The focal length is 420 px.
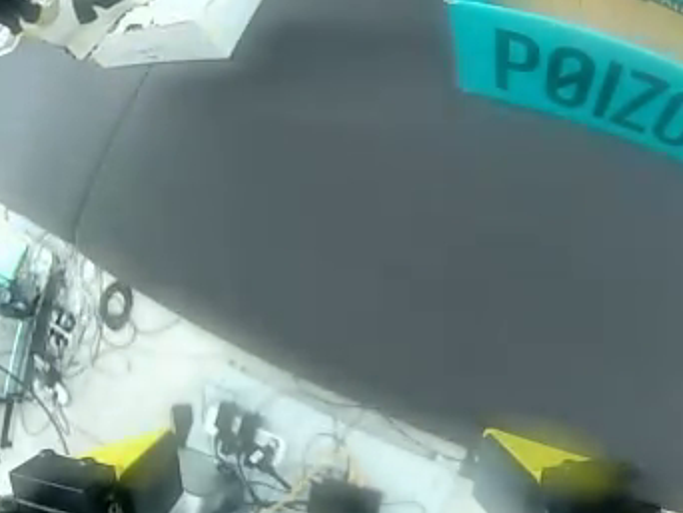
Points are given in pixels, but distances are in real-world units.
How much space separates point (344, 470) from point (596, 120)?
1015 millimetres

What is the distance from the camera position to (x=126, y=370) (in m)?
1.482

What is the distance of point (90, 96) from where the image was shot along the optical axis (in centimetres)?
75.3

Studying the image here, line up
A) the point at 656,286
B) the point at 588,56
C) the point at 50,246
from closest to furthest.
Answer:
1. the point at 588,56
2. the point at 656,286
3. the point at 50,246

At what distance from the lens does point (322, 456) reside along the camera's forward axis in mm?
1068

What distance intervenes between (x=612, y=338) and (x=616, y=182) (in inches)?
6.95

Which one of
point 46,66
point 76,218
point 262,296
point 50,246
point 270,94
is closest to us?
point 262,296

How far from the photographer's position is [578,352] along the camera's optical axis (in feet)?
1.251

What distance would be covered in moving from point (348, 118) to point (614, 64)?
33.1cm

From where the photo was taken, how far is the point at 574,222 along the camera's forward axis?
16.23 inches

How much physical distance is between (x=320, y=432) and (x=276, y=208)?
0.784 m

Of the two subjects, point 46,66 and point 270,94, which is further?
point 46,66

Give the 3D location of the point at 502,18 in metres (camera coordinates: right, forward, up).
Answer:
(0.155, 0.340, 0.232)

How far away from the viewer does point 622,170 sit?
1.331 ft

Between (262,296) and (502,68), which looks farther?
(262,296)

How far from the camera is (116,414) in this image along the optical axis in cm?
145.8

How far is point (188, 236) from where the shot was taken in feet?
1.853

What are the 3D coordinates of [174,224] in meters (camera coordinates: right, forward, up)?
(-0.241, 0.578, 0.049)

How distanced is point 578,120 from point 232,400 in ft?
3.733

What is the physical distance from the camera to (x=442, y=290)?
44.2 cm

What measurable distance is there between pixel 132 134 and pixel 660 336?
831 millimetres

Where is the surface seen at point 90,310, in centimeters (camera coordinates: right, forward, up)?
(-110.0, 161.1, -22.2)

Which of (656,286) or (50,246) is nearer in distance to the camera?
(656,286)
